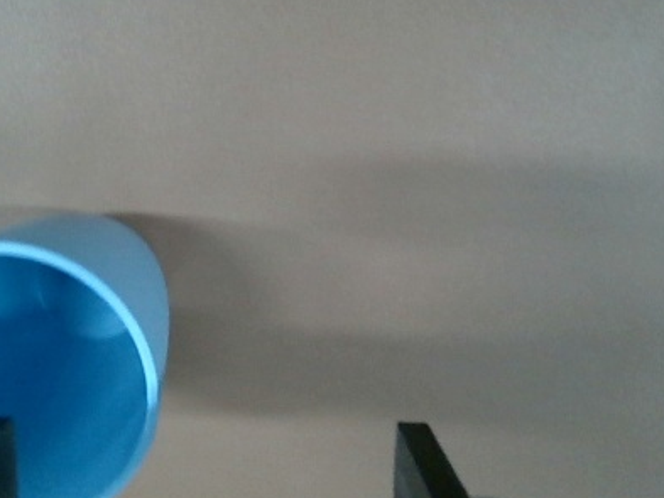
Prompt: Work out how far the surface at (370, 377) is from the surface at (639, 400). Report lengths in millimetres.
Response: 116 millimetres

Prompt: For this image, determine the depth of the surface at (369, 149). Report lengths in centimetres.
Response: 26.1 centimetres

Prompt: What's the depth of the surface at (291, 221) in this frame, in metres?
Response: 0.264 metres

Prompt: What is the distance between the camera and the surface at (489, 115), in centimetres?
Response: 26.3 centimetres

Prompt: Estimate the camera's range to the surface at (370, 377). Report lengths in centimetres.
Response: 28.3 centimetres

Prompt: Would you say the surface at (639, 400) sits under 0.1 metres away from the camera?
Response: no

